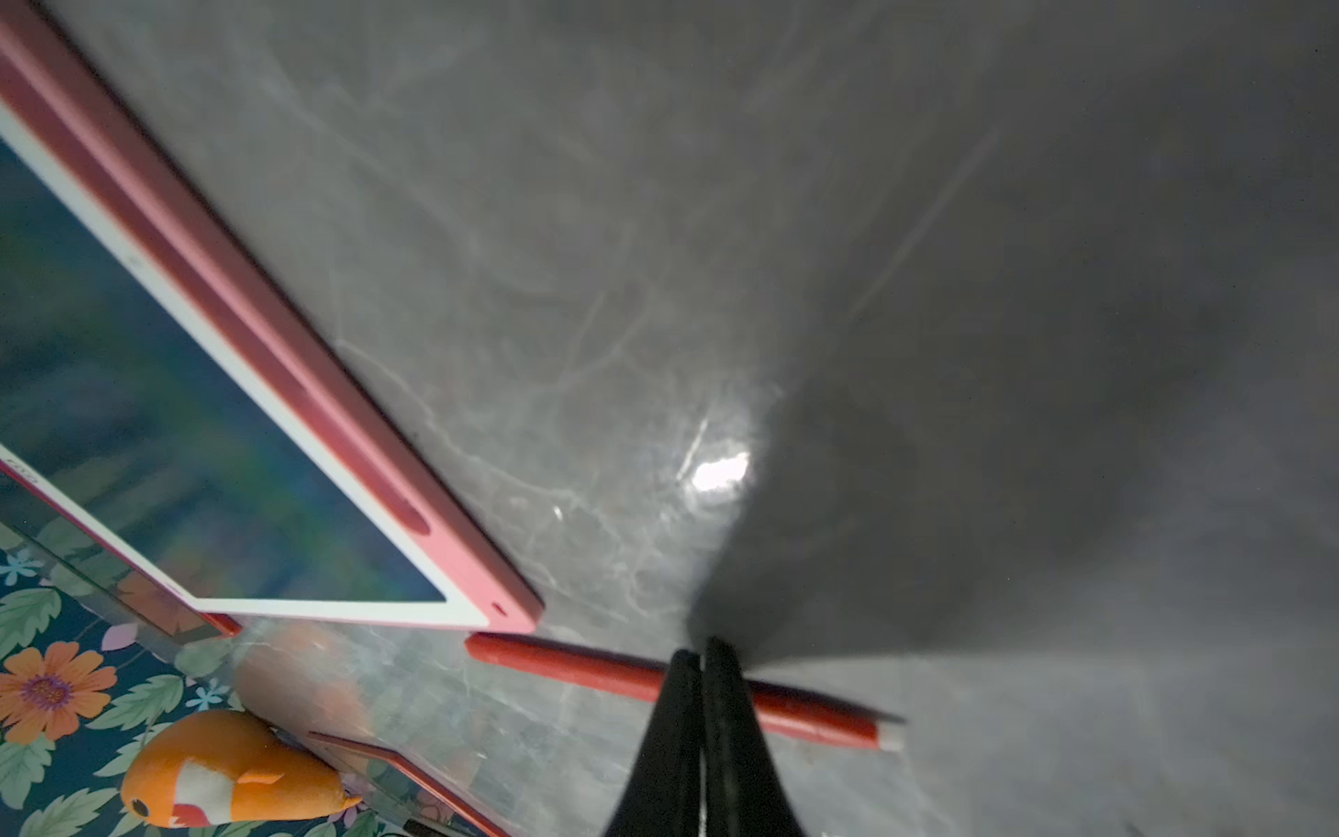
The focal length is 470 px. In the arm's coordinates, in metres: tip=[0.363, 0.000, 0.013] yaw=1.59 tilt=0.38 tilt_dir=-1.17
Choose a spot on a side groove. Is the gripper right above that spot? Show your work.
Side groove: at (239, 319)
Where the gripper would land: (689, 650)
Offset right in the picture ≈ -0.082 m
Offset up in the picture ≈ 0.062 m
Picture right, in the arm's axes = (cos(yaw), sin(yaw)) = (cos(1.59), sin(1.59)) = (-0.019, 1.000)
Picture up, in the arm's axes = (-sin(yaw), cos(yaw)) = (-1.000, -0.019)
Move = offset right × picture right + offset up × picture up = -0.082 × (-0.019, 1.000) + 0.062 × (-1.000, -0.019) = (-0.060, -0.083) m
Target = tip + move = (0.363, 0.000) + (-0.060, -0.083) = (0.303, -0.083) m
Distance to move = √((-0.060)² + (-0.083)²) = 0.102 m
Lined up (within 0.02 m)? 0.102 ≥ 0.02, so no
